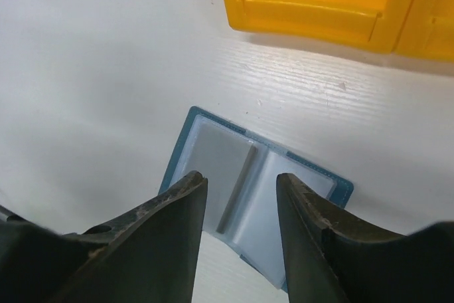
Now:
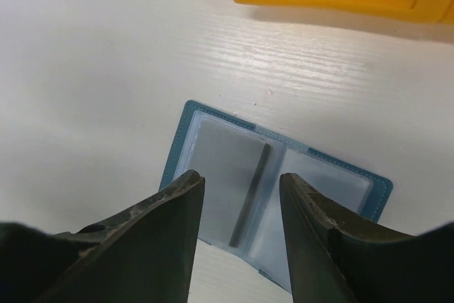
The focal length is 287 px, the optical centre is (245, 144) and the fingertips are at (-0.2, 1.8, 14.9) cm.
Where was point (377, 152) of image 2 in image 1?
[343, 158]
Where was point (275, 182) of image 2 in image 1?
[258, 179]
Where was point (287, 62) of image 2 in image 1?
[275, 79]
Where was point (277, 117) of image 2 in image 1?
[264, 124]
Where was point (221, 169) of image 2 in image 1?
[215, 165]
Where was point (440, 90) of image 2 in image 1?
[400, 109]
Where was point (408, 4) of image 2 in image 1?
[366, 38]
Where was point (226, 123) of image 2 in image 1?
[221, 127]
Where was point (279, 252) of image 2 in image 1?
[260, 240]
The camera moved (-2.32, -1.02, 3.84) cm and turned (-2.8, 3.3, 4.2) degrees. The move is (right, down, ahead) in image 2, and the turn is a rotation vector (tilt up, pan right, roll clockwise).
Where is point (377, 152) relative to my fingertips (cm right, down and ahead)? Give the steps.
Same point in image 1: (343, 158)
Lens distortion: small
Corrected for the turn = (343, 158) rotated by (2.8, -3.3, -4.2) degrees = (325, 137)
Parallax in x = 325 - 377 = -52 px
Pixels from centre = 325 - 245 = 80 px
Depth = (focal length * move right - pixels from centre * move ahead) / parallax = (287 * (-2.32) - 80 * 3.84) / (-52) = (-665.84 - 307.2) / (-52) = -973.04 / (-52) = 18.7 cm
Right of the camera = (x - centre x) * depth / focal length = (377 - 245) * 18.7 / 287 = 8.6 cm
Down from the camera = (y - centre y) * depth / focal length = (152 - 144) * 18.7 / 287 = 0.5 cm
From the fingertips = (right, down, depth) - fingertips = (8.6, 0.5, 18.7) - (-0.2, 1.8, 14.9) = (8.8, -1.3, 3.8) cm
Would the fingertips close on that exact spot? no
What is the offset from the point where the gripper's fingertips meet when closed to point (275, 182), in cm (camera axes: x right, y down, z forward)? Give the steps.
Same point in image 1: (258, 179)
Lens distortion: small
Corrected for the turn = (258, 179) rotated by (2.8, -3.3, -4.2) degrees = (243, 164)
Parallax in x = 243 - 275 = -32 px
Pixels from centre = 243 - 245 = -2 px
Depth = (focal length * move right - pixels from centre * move ahead) / parallax = (287 * (-2.32) - (-2) * 3.84) / (-32) = (-665.84 - (-7.68)) / (-32) = -658.16 / (-32) = 20.6 cm
Right of the camera = (x - centre x) * depth / focal length = (275 - 245) * 20.6 / 287 = 2.2 cm
Down from the camera = (y - centre y) * depth / focal length = (182 - 144) * 20.6 / 287 = 2.7 cm
From the fingertips = (right, down, depth) - fingertips = (2.2, 2.7, 20.6) - (-0.2, 1.8, 14.9) = (2.4, 0.9, 5.7) cm
Would the fingertips close on that exact spot? no
